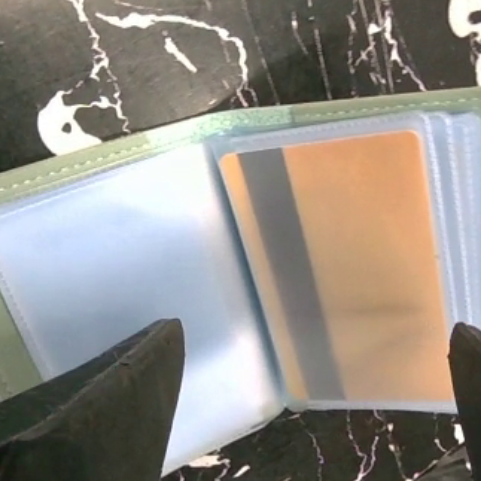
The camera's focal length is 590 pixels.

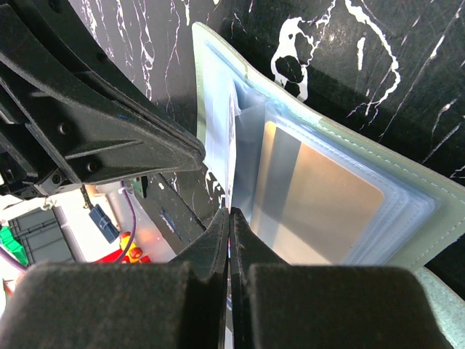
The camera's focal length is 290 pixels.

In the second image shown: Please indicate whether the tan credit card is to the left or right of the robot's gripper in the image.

right

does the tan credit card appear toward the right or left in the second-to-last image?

right

